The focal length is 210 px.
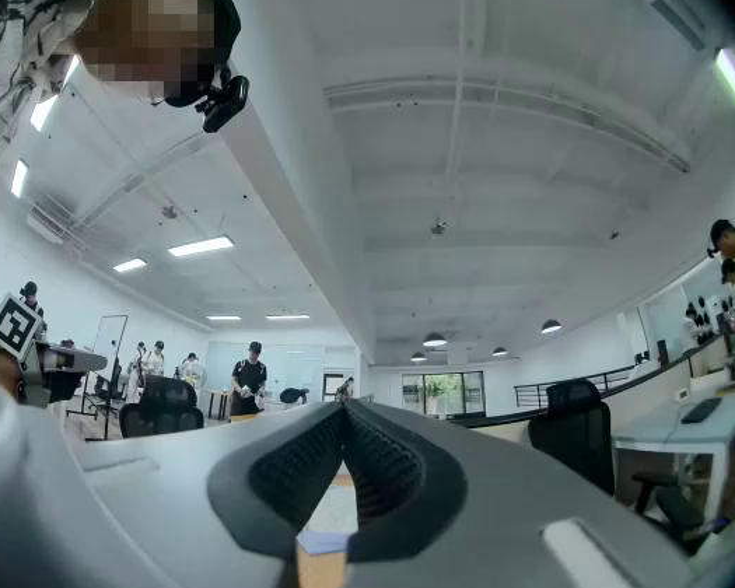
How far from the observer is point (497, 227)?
10.690 ft

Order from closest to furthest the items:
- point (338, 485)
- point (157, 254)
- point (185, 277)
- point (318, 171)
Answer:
point (338, 485), point (318, 171), point (157, 254), point (185, 277)

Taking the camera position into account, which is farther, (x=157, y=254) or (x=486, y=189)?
(x=157, y=254)

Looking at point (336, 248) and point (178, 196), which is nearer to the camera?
point (336, 248)

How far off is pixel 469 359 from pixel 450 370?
28.68 inches

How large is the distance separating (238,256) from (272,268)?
76.8 centimetres

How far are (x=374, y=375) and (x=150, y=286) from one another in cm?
697.3

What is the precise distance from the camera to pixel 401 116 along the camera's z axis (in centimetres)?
178.5

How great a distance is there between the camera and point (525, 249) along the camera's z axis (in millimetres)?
3642

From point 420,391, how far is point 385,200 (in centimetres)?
583.5

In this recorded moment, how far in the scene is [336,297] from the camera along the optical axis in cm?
238.1

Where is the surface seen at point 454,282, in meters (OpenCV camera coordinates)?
(1.956, -0.271, 4.671)

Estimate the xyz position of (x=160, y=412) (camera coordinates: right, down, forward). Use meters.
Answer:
(-0.977, 0.572, 0.653)

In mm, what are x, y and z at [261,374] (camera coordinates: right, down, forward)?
(-1475, 1136, 2632)

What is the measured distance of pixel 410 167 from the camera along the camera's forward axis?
2.377 metres

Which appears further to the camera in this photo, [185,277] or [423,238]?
[185,277]

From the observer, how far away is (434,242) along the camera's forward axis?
11.917ft

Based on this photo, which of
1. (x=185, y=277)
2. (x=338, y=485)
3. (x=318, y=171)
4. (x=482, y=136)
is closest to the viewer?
(x=338, y=485)

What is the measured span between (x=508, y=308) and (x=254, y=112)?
6.869 meters

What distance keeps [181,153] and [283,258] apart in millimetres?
2657

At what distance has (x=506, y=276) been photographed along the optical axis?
4.469 metres

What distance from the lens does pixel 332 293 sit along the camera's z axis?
2.264 meters

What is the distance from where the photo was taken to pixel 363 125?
1868mm
